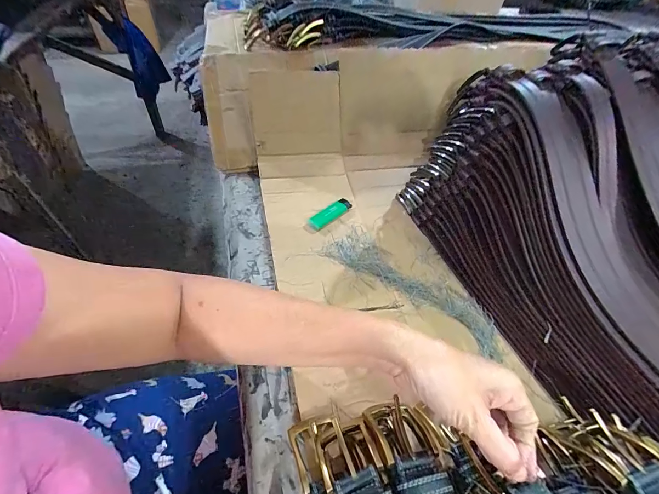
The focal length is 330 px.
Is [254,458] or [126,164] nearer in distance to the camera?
[254,458]

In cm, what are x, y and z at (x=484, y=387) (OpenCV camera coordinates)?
(10.9, 9.9, 23.2)

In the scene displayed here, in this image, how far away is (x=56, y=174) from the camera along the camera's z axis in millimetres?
763

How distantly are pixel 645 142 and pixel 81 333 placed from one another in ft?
2.117

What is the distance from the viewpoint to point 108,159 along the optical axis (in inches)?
75.24

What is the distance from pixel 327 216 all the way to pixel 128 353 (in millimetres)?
315

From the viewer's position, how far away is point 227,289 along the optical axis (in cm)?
29.1

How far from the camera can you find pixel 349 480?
9.63 inches

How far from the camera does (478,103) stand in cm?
40.5

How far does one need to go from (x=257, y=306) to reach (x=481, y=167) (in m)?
0.322

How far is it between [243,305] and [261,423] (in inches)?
4.70

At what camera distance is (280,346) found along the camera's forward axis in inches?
10.84

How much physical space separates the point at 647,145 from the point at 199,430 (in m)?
0.660

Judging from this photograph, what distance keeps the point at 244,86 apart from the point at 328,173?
0.207 metres

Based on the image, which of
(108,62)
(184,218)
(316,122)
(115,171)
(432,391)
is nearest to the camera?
(432,391)

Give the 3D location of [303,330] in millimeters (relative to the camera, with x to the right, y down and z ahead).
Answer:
(-21, 68, 267)

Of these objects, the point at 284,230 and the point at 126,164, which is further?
the point at 126,164

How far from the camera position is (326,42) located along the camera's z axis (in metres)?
0.626

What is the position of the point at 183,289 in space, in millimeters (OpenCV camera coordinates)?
(-127, 37, 287)

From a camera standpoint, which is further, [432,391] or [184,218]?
[184,218]

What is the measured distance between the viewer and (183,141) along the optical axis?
221.0 cm

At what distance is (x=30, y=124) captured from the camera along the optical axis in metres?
0.738

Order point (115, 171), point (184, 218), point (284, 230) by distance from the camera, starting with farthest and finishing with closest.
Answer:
point (115, 171), point (184, 218), point (284, 230)
